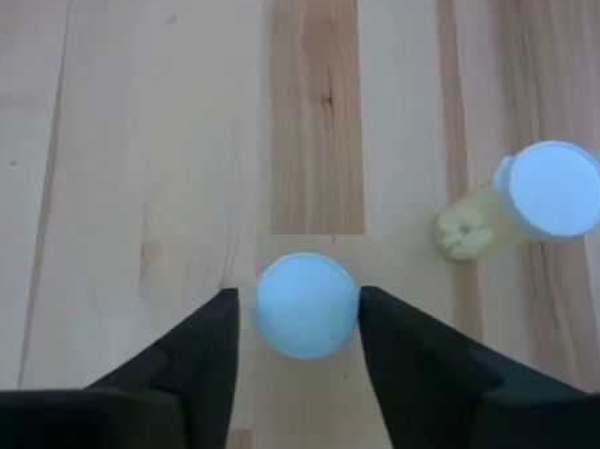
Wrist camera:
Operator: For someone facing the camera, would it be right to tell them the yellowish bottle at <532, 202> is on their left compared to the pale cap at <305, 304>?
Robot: yes
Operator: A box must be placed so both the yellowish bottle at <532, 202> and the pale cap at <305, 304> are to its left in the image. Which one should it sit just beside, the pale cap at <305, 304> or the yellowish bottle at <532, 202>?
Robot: the yellowish bottle
